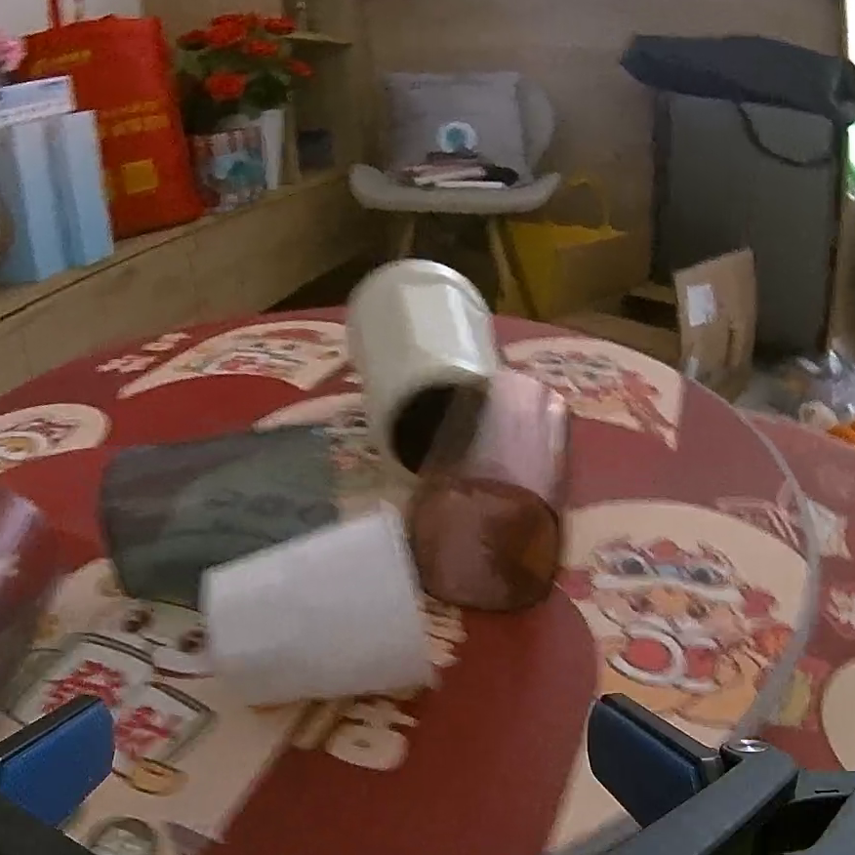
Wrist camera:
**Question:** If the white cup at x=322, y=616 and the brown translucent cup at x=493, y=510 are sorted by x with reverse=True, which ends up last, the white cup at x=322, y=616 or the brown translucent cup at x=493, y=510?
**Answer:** the white cup

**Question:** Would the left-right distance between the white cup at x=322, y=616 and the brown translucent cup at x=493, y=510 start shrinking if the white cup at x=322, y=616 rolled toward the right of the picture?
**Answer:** yes

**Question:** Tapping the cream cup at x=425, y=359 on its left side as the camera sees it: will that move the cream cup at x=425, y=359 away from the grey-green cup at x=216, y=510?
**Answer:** yes

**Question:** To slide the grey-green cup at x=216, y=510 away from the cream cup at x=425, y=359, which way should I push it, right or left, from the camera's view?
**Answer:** left

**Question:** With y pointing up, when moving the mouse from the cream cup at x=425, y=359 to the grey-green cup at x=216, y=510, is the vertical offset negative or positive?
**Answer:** negative

